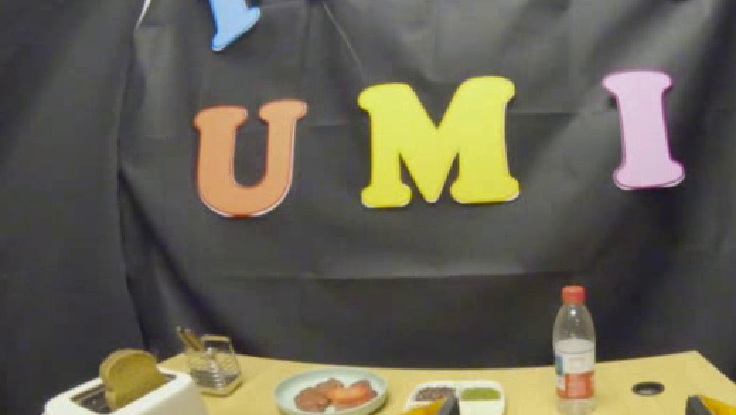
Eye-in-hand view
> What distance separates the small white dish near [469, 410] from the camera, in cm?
Its depth is about 65.1 cm.
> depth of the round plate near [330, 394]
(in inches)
Approximately 29.6 in.
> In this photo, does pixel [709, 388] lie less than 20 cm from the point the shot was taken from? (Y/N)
N
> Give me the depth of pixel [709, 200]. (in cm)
The depth is 79.1 cm.
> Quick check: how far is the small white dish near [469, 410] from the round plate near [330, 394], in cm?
Somewhere around 24.9 cm.
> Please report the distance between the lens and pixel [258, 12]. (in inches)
Looks like 46.2 in.
